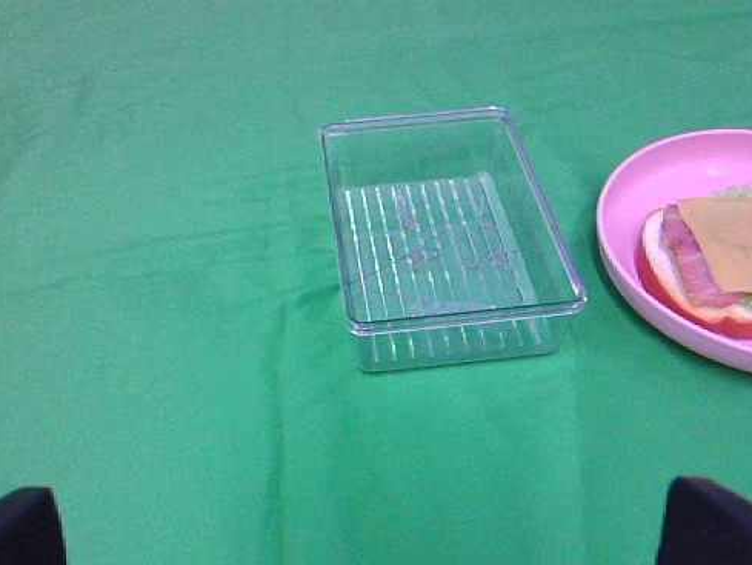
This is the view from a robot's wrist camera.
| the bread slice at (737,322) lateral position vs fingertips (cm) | 22.1 right |
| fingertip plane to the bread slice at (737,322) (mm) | 308 |
